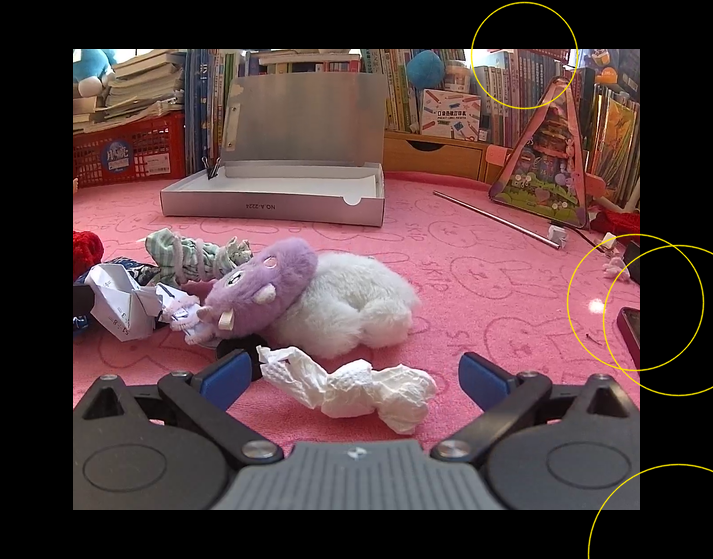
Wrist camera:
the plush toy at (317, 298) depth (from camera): 18.6 cm
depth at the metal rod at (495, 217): 44.6 cm
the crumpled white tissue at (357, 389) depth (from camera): 14.9 cm
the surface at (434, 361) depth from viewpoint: 19.8 cm
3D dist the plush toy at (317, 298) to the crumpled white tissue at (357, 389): 5.9 cm
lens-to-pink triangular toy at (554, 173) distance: 46.3 cm
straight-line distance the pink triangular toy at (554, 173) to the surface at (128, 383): 60.6 cm
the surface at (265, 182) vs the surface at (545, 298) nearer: the surface at (545, 298)
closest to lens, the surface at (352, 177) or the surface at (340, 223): the surface at (340, 223)
